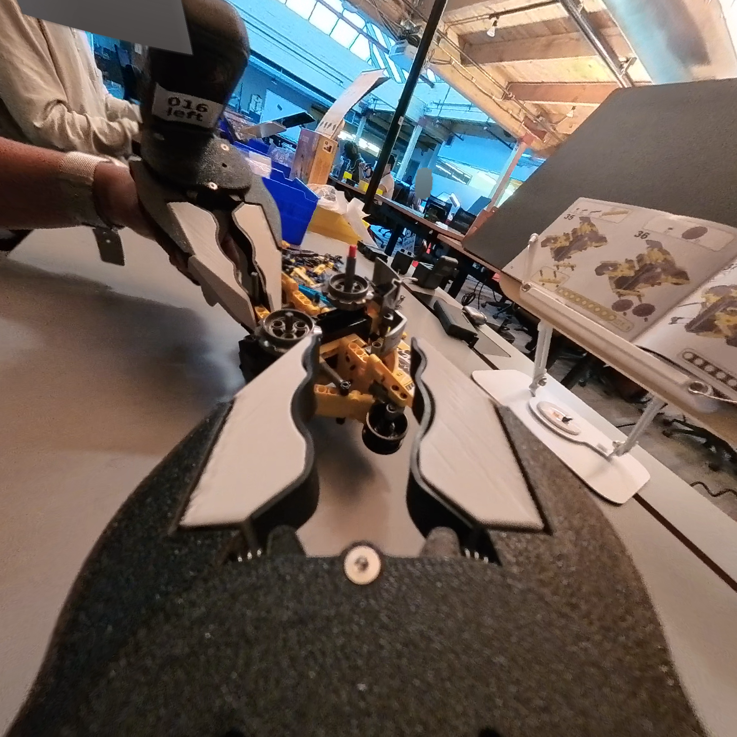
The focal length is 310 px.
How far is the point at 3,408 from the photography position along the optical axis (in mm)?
172

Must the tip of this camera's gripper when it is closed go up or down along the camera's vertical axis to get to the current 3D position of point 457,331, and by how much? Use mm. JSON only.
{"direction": "up", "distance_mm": 54}

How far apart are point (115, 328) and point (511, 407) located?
44.1 cm

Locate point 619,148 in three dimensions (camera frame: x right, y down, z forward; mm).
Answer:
(317, -278, 391)

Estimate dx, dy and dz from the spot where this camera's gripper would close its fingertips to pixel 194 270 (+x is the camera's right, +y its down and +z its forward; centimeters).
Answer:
(-11.5, -5.1, 5.2)

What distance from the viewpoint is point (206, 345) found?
283mm

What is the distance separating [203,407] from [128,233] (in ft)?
1.08

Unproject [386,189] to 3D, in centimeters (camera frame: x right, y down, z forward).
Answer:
(24.9, -244.8, 421.8)

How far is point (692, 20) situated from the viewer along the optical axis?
240.7 centimetres

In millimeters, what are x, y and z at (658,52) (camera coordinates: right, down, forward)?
(2333, -2546, 2491)

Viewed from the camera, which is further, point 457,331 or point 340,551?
point 457,331

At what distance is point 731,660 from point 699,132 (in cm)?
48.8

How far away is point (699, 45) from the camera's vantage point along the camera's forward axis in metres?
2.56

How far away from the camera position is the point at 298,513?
0.07m

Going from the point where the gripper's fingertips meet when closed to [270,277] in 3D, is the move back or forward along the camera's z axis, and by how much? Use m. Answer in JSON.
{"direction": "forward", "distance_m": 0.073}

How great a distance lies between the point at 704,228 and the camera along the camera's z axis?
293 mm

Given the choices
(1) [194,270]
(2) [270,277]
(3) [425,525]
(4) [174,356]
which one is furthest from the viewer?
(4) [174,356]

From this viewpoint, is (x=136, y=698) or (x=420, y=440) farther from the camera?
(x=420, y=440)

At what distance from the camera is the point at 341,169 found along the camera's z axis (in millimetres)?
4309

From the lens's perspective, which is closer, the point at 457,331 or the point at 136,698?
the point at 136,698

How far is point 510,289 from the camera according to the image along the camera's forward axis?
42.1cm

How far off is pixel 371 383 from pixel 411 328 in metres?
0.33

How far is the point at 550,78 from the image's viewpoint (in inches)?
194.42

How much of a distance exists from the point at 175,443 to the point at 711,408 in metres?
0.40

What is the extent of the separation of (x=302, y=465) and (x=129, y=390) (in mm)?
205

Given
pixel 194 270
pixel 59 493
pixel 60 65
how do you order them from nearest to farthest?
pixel 59 493, pixel 194 270, pixel 60 65

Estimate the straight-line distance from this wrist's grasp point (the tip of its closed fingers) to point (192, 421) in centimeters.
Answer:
14.4
